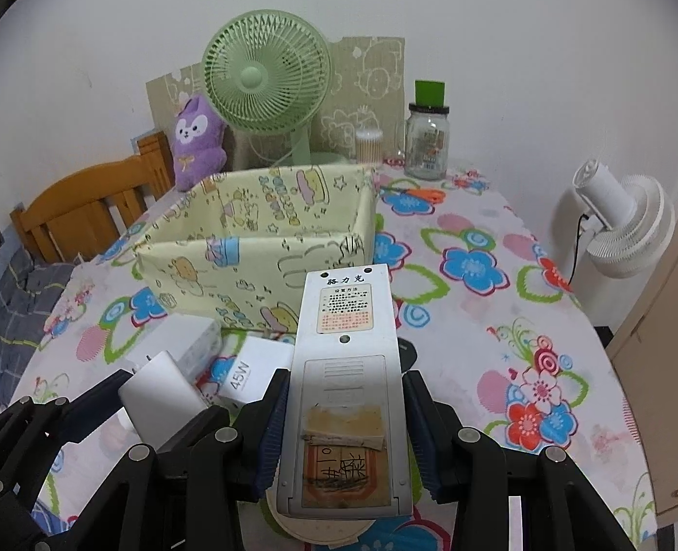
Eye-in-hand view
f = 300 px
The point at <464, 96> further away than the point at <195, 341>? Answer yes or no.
yes

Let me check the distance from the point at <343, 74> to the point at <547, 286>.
21.4 inches

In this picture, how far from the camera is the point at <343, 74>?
20.6 inches

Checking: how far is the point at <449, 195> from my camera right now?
18.3 inches

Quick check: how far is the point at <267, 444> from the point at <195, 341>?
6.4 inches

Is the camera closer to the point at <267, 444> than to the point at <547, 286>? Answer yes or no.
yes

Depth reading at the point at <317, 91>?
15.0 inches

